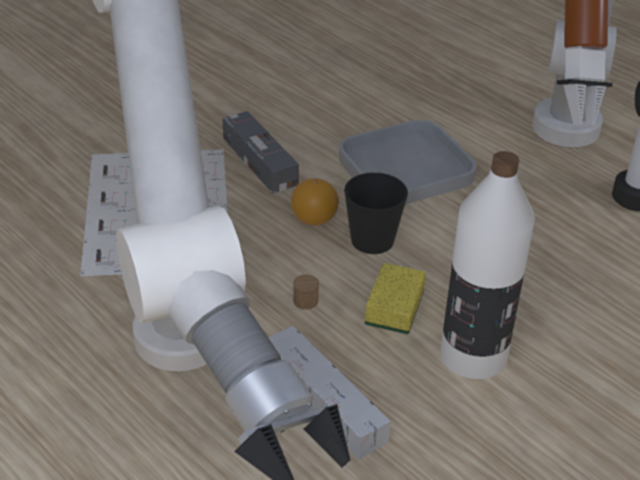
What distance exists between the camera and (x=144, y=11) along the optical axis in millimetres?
1083

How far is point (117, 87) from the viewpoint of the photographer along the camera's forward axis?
189.9cm

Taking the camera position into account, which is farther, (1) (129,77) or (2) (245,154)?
(2) (245,154)

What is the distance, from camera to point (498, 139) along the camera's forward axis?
180.4cm

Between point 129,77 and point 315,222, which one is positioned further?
point 315,222

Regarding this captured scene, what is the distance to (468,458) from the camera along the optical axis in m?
1.279

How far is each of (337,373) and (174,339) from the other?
0.214 m

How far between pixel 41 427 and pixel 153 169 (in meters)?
0.433

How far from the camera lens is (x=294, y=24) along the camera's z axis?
6.870ft

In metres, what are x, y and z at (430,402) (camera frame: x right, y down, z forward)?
(0.137, 0.202, 1.346)

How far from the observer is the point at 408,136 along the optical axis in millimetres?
1799

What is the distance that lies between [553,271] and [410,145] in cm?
35.8

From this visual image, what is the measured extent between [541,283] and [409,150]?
35.9 centimetres

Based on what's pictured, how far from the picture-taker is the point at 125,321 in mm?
1444

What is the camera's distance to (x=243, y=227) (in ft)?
5.266

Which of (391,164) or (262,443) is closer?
(262,443)

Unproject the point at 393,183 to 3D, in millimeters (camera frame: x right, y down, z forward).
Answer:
(106, -81, 1562)

